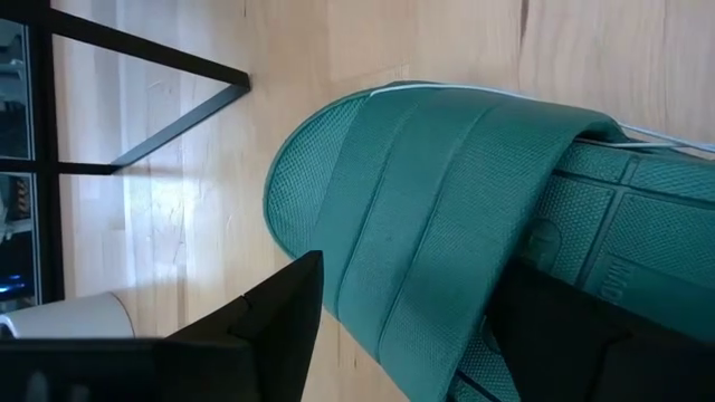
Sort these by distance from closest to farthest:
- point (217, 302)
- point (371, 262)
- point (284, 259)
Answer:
point (371, 262), point (284, 259), point (217, 302)

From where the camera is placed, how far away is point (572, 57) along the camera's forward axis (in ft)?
0.46

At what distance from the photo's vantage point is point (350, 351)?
0.641ft

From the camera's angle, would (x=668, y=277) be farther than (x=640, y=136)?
No

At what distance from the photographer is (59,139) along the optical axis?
38.9cm

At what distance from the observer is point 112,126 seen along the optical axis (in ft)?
1.07

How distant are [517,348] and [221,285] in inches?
8.40

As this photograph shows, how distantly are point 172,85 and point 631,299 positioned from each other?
12.11 inches

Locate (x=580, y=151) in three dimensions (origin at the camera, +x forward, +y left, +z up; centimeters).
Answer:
(9.0, -5.5, 1.3)

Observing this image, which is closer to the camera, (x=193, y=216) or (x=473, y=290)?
(x=473, y=290)

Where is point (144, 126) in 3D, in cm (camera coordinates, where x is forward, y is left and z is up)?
(29.8, 18.0, 6.5)

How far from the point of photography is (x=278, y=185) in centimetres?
18.8

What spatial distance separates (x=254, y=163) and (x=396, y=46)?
0.374 feet

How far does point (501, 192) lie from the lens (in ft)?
0.32

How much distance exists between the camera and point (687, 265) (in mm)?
78

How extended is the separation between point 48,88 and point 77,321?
0.869 ft

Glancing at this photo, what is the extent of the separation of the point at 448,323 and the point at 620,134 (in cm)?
6.8

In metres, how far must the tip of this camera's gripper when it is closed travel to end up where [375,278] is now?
0.01

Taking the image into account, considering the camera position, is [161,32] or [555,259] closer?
[555,259]

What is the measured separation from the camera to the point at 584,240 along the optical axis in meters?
0.09

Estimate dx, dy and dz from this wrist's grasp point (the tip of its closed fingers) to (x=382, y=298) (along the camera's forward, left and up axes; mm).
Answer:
(9, 3, -12)

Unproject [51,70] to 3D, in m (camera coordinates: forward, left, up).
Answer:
(0.392, 0.338, 0.147)

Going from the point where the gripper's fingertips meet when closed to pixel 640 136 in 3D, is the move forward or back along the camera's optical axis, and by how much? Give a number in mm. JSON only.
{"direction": "forward", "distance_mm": 20}

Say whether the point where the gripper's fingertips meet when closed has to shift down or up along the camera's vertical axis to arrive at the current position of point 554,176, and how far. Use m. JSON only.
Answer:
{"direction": "up", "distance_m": 0.026}

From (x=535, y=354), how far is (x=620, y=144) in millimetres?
56

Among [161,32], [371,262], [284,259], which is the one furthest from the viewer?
[161,32]

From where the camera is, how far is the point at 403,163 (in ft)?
0.38
